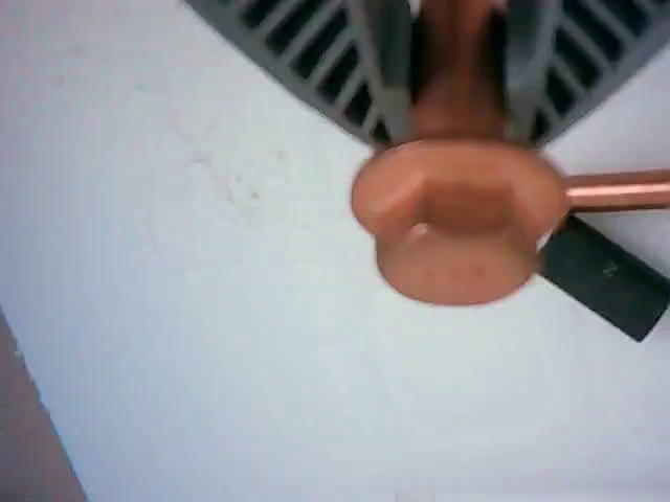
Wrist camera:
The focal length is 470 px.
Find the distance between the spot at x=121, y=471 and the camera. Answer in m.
I'd estimate 0.223 metres.

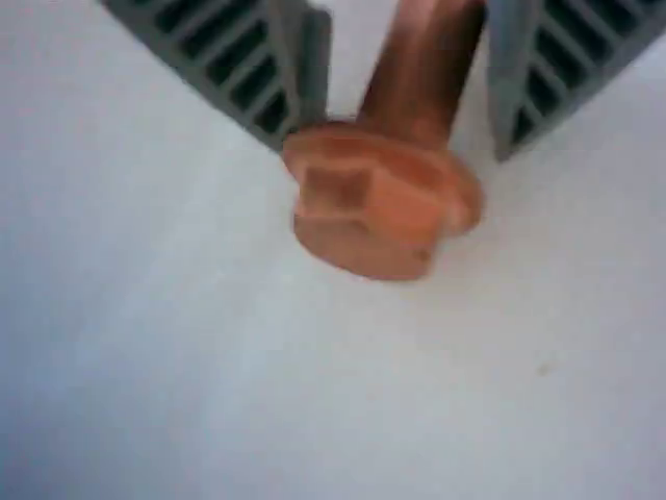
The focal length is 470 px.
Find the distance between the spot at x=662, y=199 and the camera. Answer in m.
I'd estimate 0.143 metres.

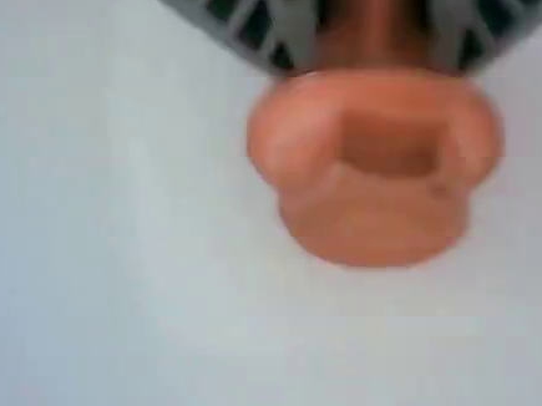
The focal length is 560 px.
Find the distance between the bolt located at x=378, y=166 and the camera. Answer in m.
I'd estimate 0.074 metres.

